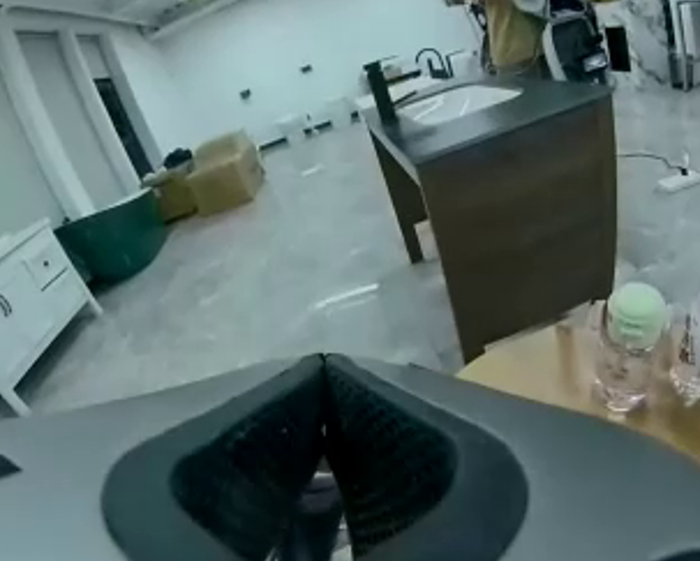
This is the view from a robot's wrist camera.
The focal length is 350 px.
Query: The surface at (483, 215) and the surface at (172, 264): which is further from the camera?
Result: surface at (172, 264)
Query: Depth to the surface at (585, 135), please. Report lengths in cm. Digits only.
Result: 61
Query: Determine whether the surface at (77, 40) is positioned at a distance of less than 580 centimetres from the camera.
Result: Yes
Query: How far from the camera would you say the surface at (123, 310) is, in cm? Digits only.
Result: 223
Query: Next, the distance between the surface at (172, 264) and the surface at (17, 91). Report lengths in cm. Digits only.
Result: 216
